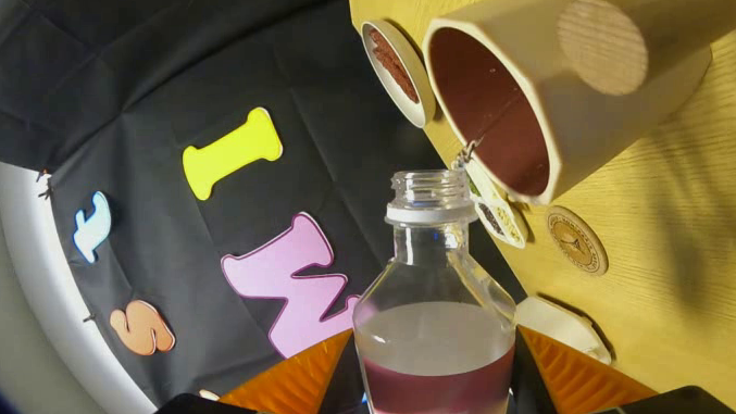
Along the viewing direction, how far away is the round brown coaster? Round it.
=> 13 inches
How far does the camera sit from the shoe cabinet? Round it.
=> I don't see any shoe cabinet in this image.
